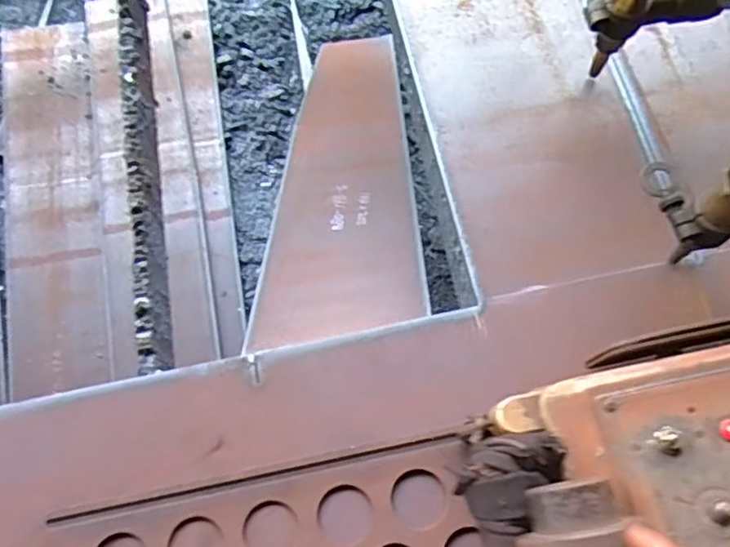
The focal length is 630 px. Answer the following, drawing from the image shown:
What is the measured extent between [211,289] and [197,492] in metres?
0.84

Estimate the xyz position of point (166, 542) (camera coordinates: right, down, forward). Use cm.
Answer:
(-15.7, 21.3, 49.7)

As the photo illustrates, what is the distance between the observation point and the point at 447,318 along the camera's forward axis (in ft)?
1.83

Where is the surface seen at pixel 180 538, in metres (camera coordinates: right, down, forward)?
(-0.146, 0.210, 0.497)

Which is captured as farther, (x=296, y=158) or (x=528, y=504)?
(x=296, y=158)

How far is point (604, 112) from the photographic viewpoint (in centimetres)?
62.8

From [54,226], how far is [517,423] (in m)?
1.25

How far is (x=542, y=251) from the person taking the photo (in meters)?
0.58

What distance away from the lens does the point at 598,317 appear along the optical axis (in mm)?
559

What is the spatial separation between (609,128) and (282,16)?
1227mm

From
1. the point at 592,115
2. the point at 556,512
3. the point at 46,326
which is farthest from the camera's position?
the point at 46,326

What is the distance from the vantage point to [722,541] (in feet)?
1.24

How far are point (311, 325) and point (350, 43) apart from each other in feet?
3.59

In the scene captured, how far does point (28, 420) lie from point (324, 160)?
611mm

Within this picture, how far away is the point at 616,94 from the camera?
0.64 meters

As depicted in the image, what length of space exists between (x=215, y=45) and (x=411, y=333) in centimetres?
126.2

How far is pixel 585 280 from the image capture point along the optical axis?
22.42 inches

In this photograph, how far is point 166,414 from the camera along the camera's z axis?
536mm

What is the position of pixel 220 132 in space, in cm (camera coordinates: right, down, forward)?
(-34.0, -33.2, 147.8)

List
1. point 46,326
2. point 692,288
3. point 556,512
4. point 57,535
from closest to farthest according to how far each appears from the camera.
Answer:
point 556,512, point 57,535, point 692,288, point 46,326

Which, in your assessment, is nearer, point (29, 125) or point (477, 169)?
point (477, 169)

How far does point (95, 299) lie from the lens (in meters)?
1.36

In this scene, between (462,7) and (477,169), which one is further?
(462,7)
